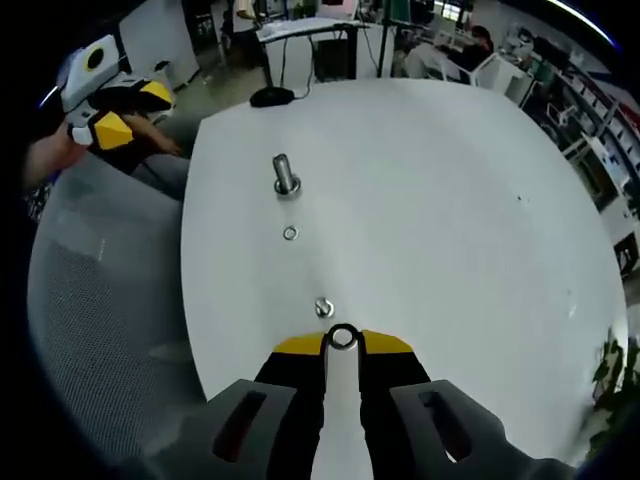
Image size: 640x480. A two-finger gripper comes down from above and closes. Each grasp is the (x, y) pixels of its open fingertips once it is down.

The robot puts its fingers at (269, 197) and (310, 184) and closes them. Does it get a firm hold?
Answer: No

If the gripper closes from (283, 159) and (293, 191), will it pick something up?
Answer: Yes

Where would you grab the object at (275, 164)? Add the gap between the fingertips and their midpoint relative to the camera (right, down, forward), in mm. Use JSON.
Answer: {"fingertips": [[269, 179], [298, 170]], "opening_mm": 39, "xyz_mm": [-65, -83, 259]}

